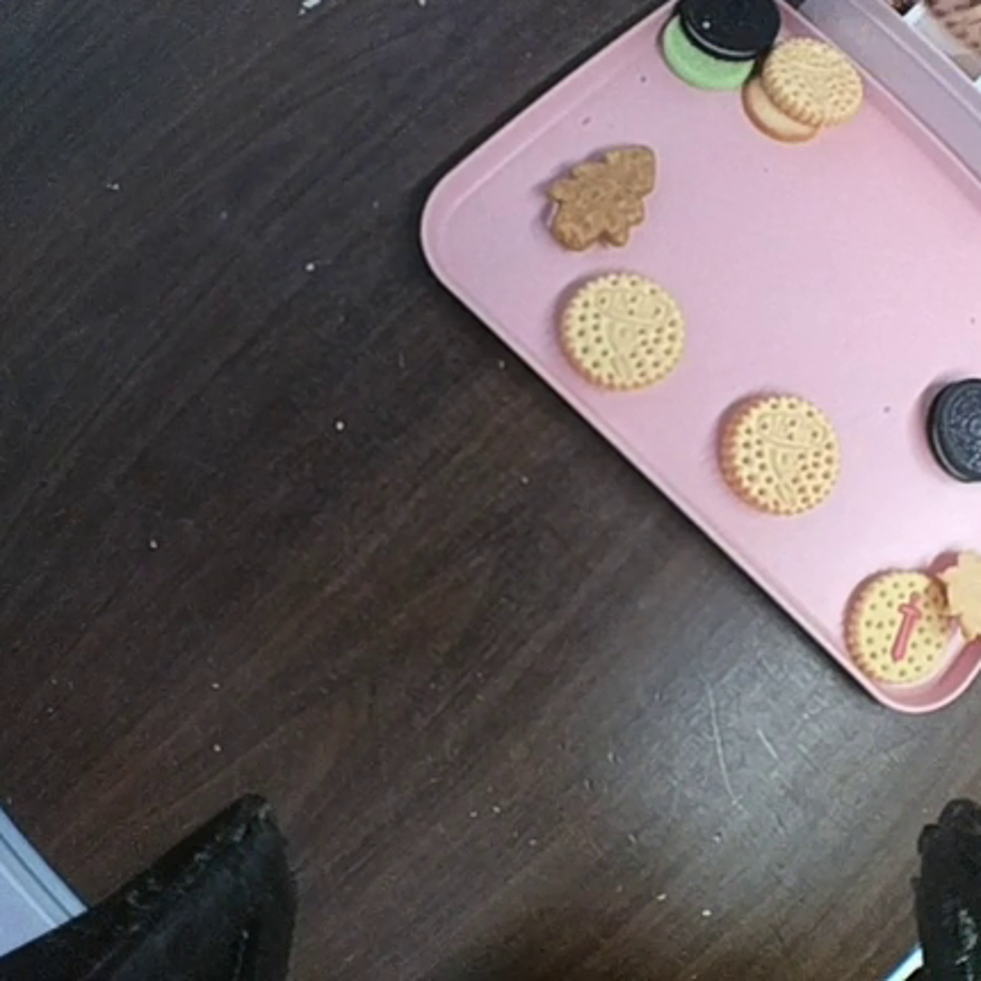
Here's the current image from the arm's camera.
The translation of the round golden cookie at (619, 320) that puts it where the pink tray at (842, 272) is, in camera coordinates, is 10.0 cm to the right, 2.8 cm up and 2.6 cm forward.
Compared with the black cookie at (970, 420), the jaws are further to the left in the image.
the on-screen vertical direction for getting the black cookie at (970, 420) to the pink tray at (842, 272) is up
